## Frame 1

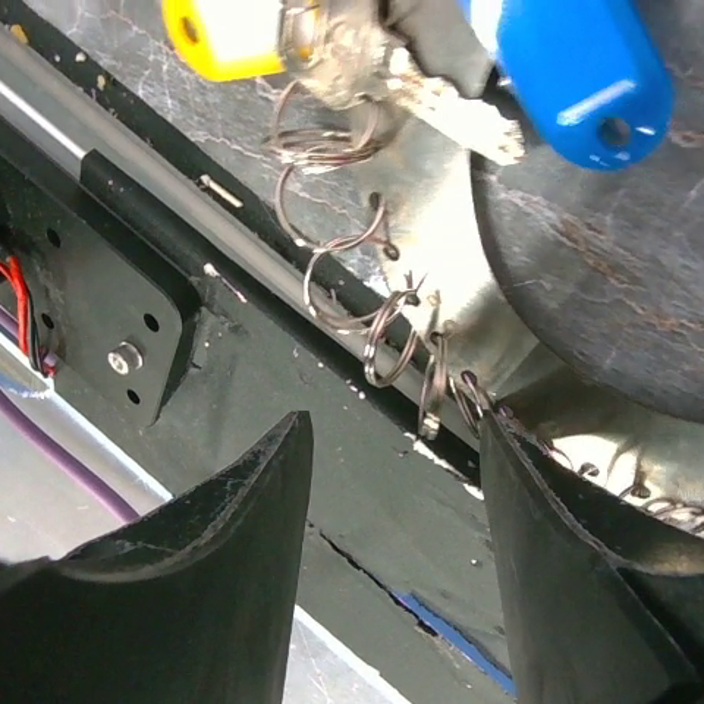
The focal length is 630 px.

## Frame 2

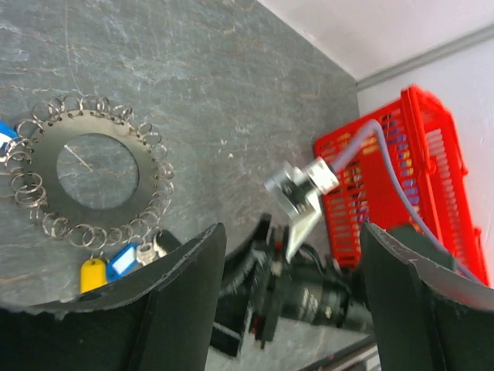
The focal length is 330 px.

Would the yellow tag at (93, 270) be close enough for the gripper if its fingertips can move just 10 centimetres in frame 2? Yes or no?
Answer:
no
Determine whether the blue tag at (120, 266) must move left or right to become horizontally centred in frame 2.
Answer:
right
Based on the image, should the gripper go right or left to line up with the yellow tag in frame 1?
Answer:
left
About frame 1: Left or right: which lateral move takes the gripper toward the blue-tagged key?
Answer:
right
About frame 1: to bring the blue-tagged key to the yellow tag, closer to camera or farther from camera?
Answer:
farther
